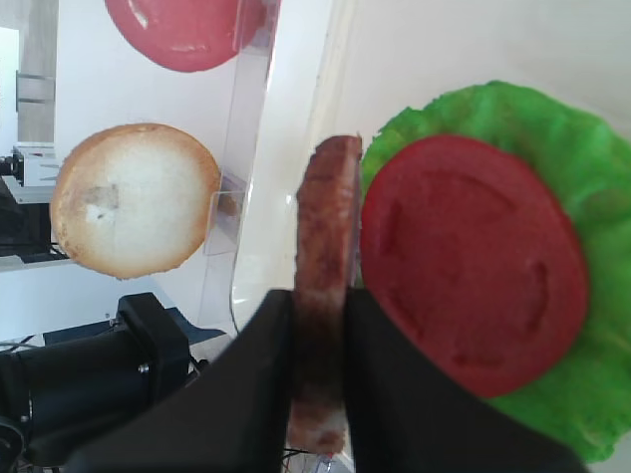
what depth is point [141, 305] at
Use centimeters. 45.0 cm.
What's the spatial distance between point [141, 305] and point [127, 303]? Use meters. 0.014 m.
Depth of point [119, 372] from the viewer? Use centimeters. 40.6 cm.
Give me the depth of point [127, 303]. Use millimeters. 452 mm.
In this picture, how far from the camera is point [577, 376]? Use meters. 0.138 m.
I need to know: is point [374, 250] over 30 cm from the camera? No.
